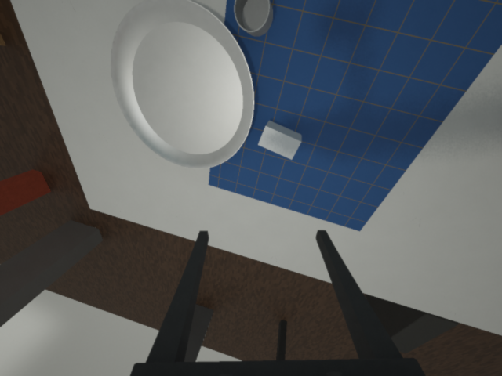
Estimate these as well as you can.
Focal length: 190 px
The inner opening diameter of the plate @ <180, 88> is 22.0 centimetres.
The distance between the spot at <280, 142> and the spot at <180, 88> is 17.4 centimetres.
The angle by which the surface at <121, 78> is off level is 41 deg.
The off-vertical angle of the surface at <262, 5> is 90 deg.
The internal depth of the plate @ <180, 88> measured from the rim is 1.8 centimetres.
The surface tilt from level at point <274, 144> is 0 deg.
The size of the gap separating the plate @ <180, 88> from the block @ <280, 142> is 2.1 centimetres.
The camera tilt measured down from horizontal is 57 deg.
